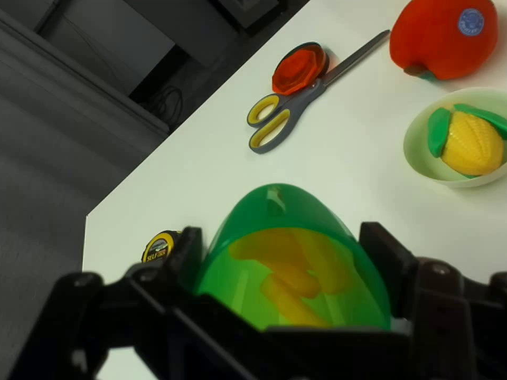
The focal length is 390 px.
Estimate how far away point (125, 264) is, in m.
0.614
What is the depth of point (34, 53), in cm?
185.8
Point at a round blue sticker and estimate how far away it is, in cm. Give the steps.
Location: (471, 22)
Edges: (457, 22), (484, 22)
Size in the image = 484 − 457 = 27 px
Physical size ≈ 2.1 cm
Depth = focal length × physical size / size in the image = 390 × 2.1 / 27 = 30.3 cm
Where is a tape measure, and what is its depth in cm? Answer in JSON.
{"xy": [158, 248], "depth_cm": 47.5}
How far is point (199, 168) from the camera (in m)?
0.589
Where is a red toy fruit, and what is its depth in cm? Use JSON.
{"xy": [438, 42], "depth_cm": 31.2}
